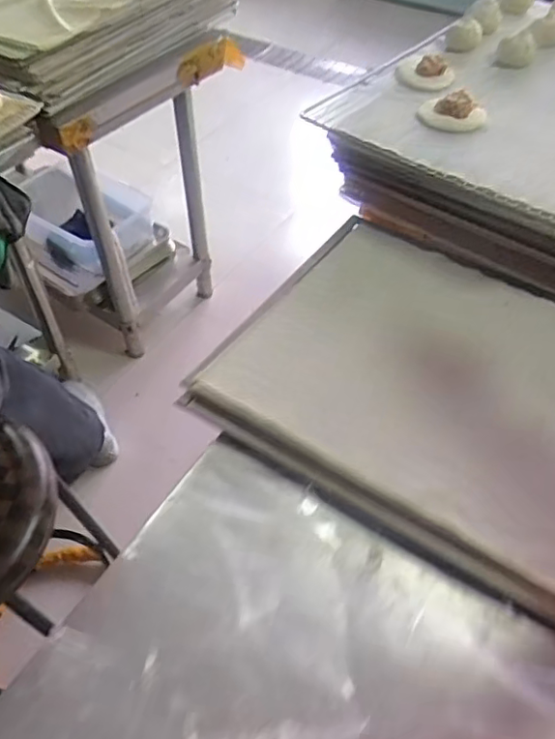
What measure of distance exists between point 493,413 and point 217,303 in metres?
1.359

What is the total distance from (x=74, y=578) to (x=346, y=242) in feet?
3.209

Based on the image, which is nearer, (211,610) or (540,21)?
(211,610)

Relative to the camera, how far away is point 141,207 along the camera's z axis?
5.955 feet

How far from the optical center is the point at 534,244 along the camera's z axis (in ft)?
2.644

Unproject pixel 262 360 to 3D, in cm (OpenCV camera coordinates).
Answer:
(-1.8, -1.0, 69.2)

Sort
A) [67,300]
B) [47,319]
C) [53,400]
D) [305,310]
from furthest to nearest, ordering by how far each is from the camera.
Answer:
[67,300], [47,319], [53,400], [305,310]

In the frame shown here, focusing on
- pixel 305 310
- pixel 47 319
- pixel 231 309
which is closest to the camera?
pixel 305 310

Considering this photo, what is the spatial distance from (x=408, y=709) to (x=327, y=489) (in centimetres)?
20.9

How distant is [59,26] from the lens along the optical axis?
1122 millimetres

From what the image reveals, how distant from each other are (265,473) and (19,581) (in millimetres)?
353

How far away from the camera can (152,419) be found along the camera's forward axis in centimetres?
161.5

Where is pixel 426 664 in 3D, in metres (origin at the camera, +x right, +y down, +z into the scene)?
(0.133, 0.262, 0.511)

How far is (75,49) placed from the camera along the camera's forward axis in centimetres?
114.9

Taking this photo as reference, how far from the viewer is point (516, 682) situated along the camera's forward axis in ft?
1.621

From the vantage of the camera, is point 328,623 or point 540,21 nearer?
point 328,623

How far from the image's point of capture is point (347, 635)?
52.3 cm

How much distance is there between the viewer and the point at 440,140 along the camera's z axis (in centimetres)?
82.9

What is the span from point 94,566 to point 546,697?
1074 mm

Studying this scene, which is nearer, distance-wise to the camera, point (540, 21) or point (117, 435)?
point (540, 21)

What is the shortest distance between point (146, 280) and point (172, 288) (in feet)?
0.331

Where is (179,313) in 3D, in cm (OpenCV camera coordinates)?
(-30.5, -17.1, 183.6)

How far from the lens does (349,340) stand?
2.370ft
